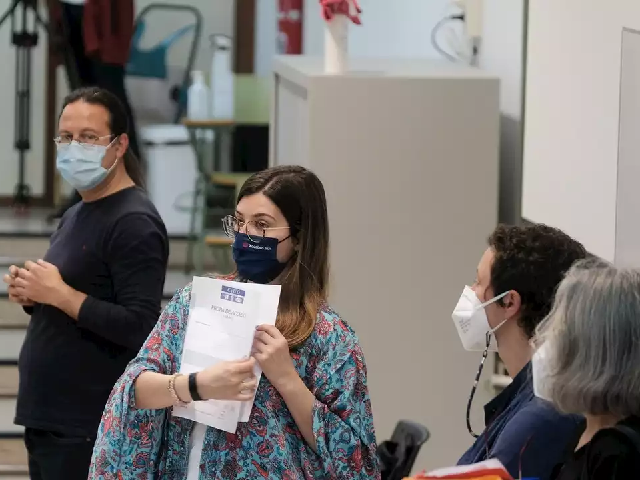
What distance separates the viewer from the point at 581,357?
310cm

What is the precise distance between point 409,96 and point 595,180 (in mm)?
1651

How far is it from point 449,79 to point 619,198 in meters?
2.42

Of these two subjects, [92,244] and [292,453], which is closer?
[292,453]

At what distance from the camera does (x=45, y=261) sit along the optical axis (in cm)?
563

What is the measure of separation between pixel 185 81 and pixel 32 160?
117 cm

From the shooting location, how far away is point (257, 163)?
13.9 m

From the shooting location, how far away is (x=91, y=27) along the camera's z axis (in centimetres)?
1249

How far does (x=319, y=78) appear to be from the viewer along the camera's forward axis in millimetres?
7293

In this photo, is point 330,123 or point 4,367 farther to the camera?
point 4,367

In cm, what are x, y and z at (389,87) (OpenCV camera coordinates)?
(23, -50, 732)

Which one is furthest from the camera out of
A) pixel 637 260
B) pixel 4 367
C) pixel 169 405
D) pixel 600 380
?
pixel 4 367

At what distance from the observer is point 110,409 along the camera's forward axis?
396 centimetres

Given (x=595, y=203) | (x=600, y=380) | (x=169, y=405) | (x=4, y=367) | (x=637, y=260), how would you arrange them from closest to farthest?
(x=600, y=380), (x=169, y=405), (x=637, y=260), (x=595, y=203), (x=4, y=367)

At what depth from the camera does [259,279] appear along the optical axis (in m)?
4.05

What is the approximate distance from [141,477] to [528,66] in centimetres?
338

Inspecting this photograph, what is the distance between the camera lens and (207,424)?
378 cm

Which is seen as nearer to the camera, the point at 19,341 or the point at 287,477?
the point at 287,477

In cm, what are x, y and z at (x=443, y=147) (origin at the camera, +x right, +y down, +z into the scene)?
(41, -30, 738)

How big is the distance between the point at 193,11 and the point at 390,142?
770 centimetres

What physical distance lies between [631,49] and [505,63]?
2901mm

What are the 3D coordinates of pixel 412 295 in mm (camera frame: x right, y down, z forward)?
(310, 184, 7496)

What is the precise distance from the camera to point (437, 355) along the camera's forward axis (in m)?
7.56
